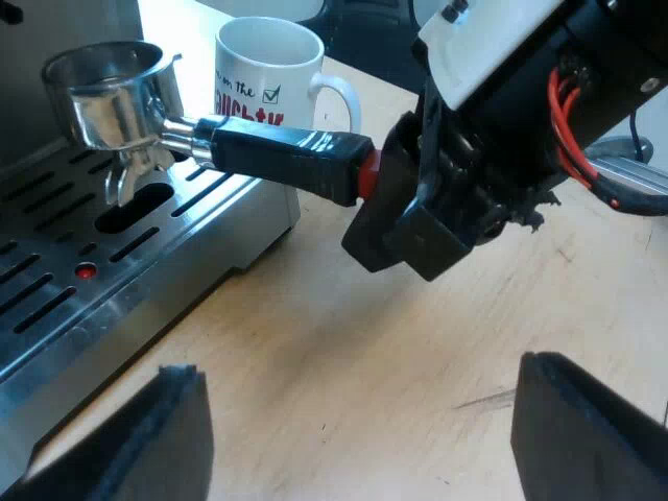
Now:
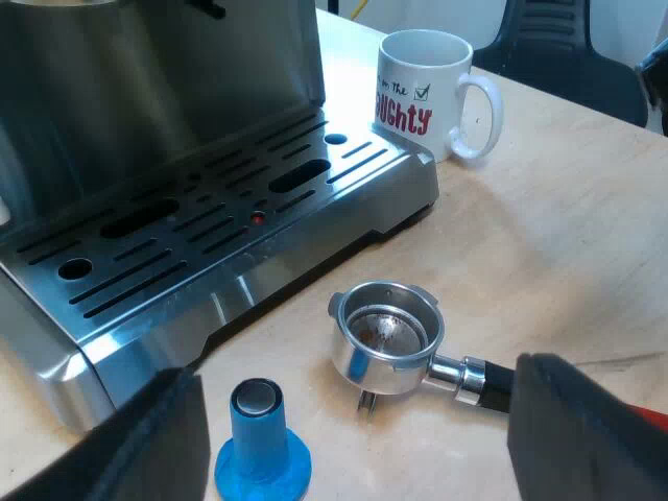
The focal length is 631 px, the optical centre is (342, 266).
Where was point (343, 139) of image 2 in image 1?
[185, 155]
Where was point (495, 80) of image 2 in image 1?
[337, 68]
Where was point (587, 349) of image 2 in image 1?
[472, 384]
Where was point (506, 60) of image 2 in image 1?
[333, 32]
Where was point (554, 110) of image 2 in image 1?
[401, 103]
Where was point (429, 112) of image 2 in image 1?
[280, 116]
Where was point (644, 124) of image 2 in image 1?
hidden
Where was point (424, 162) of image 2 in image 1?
hidden
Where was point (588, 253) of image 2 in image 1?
[457, 270]
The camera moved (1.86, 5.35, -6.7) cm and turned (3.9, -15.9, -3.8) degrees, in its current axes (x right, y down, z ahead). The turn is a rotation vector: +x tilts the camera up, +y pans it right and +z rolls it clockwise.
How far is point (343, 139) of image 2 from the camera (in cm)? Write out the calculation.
Same point in image 1: (185, 155)
Lens distortion: small
Corrected for the turn = (185, 155) rotated by (-3.9, 15.9, 3.8) degrees = (370, 197)
Shift in y = 197 - 139 = 58 px
Pixels from centre = 197 - 266 = -69 px
Depth = (focal length * move down - pixels from centre * move ahead) / shift = (631 * 5.35 - (-69) * (-6.7)) / 58 = (3375.85 - 462.3) / 58 = 2913.55 / 58 = 50.2 cm
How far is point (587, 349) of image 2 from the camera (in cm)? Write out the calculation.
Same point in image 1: (472, 384)
Lens distortion: small
Corrected for the turn = (472, 384) rotated by (-3.9, 15.9, 3.8) degrees = (664, 460)
Shift in y = 460 - 349 = 111 px
Pixels from centre = 460 - 266 = 194 px
Depth = (focal length * move down - pixels from centre * move ahead) / shift = (631 * 5.35 - 194 * (-6.7)) / 111 = (3375.85 - (-1299.8)) / 111 = 4675.65 / 111 = 42.1 cm
